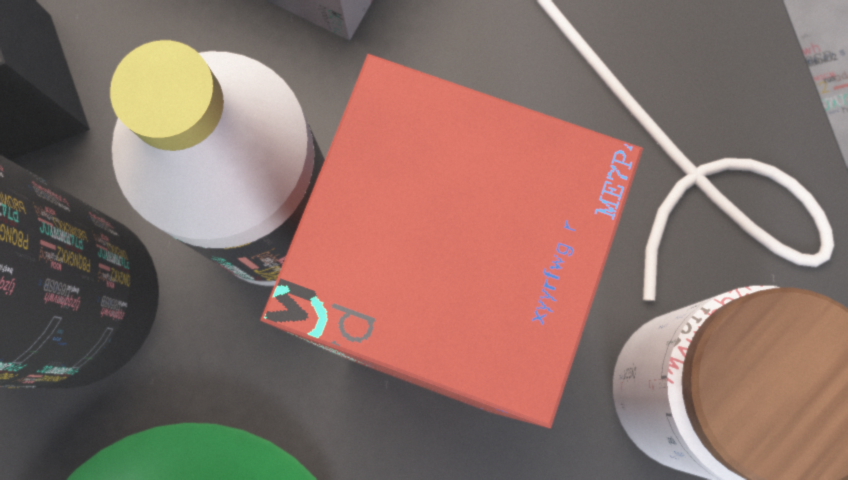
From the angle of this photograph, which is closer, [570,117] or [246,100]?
[246,100]

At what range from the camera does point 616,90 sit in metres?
0.417

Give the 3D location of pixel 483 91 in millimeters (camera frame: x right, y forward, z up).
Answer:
(31, 422, 76)

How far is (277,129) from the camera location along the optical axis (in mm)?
279

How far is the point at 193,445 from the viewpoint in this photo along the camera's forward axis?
0.374 meters

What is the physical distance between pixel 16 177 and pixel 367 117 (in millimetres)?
149

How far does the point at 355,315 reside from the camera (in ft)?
0.635

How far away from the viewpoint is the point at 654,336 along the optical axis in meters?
0.339

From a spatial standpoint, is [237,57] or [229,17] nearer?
[237,57]

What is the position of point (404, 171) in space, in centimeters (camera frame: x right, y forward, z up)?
(-0.5, 20.0, 1.7)

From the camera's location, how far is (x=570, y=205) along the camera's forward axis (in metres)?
0.198

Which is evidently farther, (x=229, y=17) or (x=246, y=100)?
(x=229, y=17)

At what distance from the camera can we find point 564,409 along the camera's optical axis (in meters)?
0.392

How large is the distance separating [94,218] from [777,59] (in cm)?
34.1

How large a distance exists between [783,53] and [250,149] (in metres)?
0.296

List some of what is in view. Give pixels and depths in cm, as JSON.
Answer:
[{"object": "jar", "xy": [741, 386], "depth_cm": 27.8}, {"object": "box", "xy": [454, 241], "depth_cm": 19.7}]

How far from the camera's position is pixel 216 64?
0.277 m

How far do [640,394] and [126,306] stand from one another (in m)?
0.224
